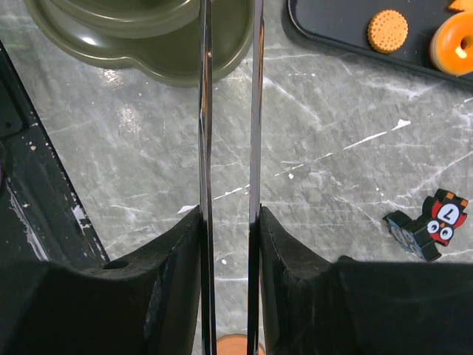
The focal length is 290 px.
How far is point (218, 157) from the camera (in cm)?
36.2
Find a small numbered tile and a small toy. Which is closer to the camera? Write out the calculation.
Small numbered tile: at (442, 210), depth ≈ 38.6 cm
Small toy: at (411, 233), depth ≈ 33.7 cm
Comparison: 33.7 < 38.6
Closer: small toy
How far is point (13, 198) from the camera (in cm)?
34.1
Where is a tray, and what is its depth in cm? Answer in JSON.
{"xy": [334, 22], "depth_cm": 34.8}
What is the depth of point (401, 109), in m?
0.376
